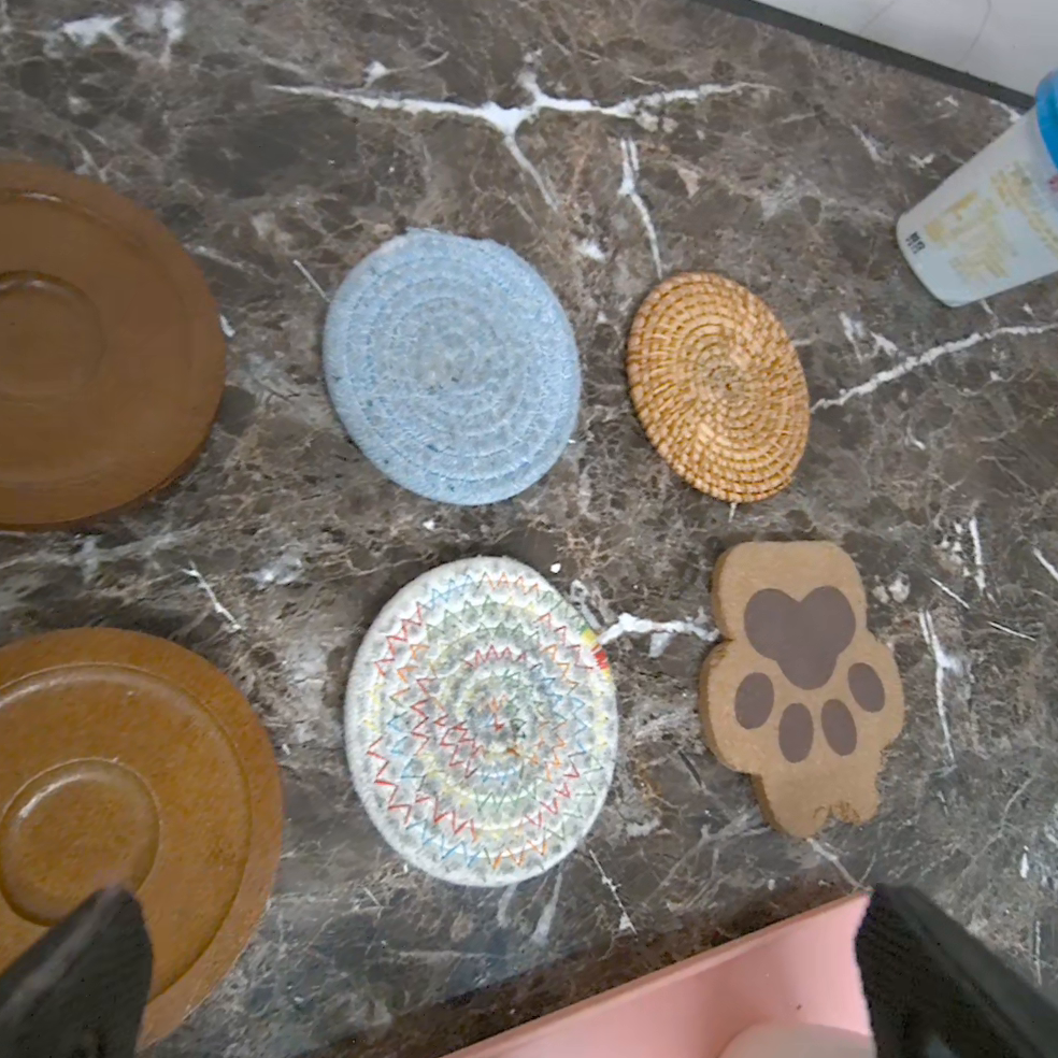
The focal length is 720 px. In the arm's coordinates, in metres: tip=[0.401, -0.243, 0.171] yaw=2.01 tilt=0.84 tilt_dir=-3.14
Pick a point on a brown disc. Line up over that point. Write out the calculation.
Brown disc: pixel (81, 766)
Going straight down, the gripper lands at: (296, 819)
Offset right in the image ~ -0.062 m
Offset up in the image ~ 0.017 m
Image right, in the arm's axes = (cos(yaw), sin(yaw)) = (cos(2.01), sin(2.01)) = (-0.425, 0.905)
Image up, in the arm's axes = (-sin(yaw), cos(yaw)) = (-0.905, -0.425)
Move = offset right * image right + offset up * image up = -0.062 * (-0.425, 0.905) + 0.017 * (-0.905, -0.425) = (0.011, -0.063) m
Goal = tip + move = (0.401, -0.243) + (0.011, -0.063) = (0.412, -0.306) m
Length of the move = sqrt(0.011**2 + (-0.063)**2) = 0.064 m
Lined up before the move (within 0.02 m)? 0.064 >= 0.02, so no
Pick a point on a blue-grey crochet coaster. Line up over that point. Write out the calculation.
Blue-grey crochet coaster: pixel (446, 340)
Going straight down, the gripper lands at: (296, 819)
Offset right in the image ~ 0.043 m
Offset up in the image ~ 0.163 m
Image right, in the arm's axes = (cos(yaw), sin(yaw)) = (cos(2.01), sin(2.01)) = (-0.425, 0.905)
Image up, in the arm's axes = (-sin(yaw), cos(yaw)) = (-0.905, -0.425)
Move = offset right * image right + offset up * image up = 0.043 * (-0.425, 0.905) + 0.163 * (-0.905, -0.425) = (-0.166, -0.030) m
Goal = tip + move = (0.401, -0.243) + (-0.166, -0.030) = (0.235, -0.273) m
Length of the move = sqrt((-0.166)**2 + (-0.030)**2) = 0.169 m
Lined up before the move (within 0.02 m)? 0.169 >= 0.02, so no
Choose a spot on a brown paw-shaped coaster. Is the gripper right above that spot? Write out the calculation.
Brown paw-shaped coaster: pixel (798, 685)
Going straight down, the gripper lands at: (296, 819)
Offset right in the image ~ 0.215 m
Offset up in the image ~ 0.045 m
Image right, in the arm's axes = (cos(yaw), sin(yaw)) = (cos(2.01), sin(2.01)) = (-0.425, 0.905)
Image up, in the arm's axes = (-sin(yaw), cos(yaw)) = (-0.905, -0.425)
Move = offset right * image right + offset up * image up = 0.215 * (-0.425, 0.905) + 0.045 * (-0.905, -0.425) = (-0.132, 0.175) m
Goal = tip + move = (0.401, -0.243) + (-0.132, 0.175) = (0.269, -0.068) m
Length of the move = sqrt((-0.132)**2 + 0.175**2) = 0.219 m
Lined up (within 0.02 m)? 0.219 >= 0.02, so no
